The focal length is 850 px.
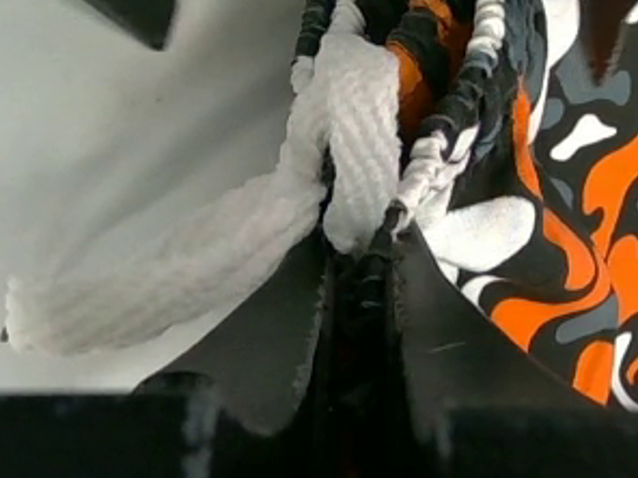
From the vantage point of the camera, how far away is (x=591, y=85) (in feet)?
0.806

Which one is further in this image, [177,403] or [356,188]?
[356,188]

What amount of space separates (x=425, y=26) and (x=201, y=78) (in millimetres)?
72

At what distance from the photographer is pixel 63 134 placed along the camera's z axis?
0.183 meters

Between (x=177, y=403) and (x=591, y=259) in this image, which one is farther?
(x=591, y=259)

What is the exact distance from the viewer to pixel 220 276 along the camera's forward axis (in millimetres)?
130

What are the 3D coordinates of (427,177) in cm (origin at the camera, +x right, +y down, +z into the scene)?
(1.7, -1.1, 13.3)

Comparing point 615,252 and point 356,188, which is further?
point 615,252

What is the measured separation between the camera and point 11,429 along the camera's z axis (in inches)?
1.44

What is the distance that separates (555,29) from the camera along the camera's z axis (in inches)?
9.22

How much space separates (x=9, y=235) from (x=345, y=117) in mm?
83

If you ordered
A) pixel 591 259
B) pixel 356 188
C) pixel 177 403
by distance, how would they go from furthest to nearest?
pixel 591 259 → pixel 356 188 → pixel 177 403

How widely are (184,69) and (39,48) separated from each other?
32 mm

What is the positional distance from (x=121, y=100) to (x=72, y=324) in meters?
0.075

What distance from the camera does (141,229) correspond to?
0.192 metres

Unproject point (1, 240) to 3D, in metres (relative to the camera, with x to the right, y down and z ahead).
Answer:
(-0.065, -0.001, 0.175)

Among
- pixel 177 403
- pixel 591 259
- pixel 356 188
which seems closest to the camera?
pixel 177 403

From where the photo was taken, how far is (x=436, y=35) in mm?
142

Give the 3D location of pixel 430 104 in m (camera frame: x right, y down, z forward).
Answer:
(0.019, -0.024, 0.141)

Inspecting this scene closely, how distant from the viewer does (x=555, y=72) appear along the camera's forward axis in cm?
24.0

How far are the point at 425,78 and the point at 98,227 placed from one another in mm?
85

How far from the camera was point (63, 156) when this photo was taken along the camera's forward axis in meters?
0.182
